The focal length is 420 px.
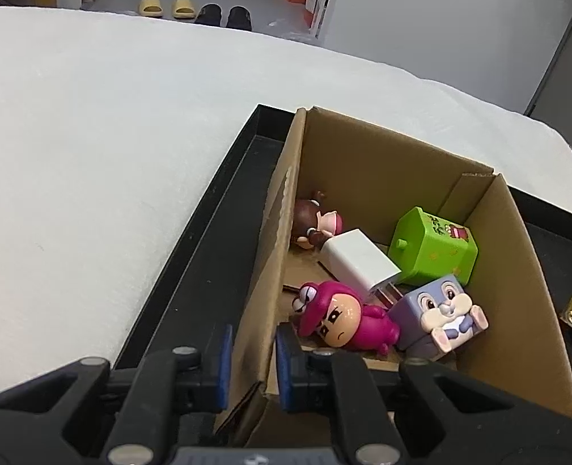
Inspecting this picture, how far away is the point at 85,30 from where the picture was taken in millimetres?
545

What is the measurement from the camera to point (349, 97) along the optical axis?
541 millimetres

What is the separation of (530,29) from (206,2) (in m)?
1.676

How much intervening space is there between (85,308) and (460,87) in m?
1.751

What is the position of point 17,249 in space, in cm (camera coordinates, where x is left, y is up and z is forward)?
(19.4, -1.3, 26.1)

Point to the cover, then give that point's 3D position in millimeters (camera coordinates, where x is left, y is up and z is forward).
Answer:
(4, 194), at (232, 32, 294)

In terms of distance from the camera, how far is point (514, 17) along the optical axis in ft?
4.393

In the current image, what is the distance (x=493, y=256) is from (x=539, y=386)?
0.353 ft

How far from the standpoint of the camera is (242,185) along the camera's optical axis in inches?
14.39

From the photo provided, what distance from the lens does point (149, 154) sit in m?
0.368

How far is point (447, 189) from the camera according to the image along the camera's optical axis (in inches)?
11.85

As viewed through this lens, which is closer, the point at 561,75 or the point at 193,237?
the point at 193,237

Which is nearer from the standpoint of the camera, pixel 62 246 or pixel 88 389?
pixel 88 389

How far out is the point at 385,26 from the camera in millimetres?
1493

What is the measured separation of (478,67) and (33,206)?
1731 millimetres

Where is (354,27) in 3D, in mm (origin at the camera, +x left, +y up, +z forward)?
(-282, 806, 1516)

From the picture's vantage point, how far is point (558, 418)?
0.062 metres
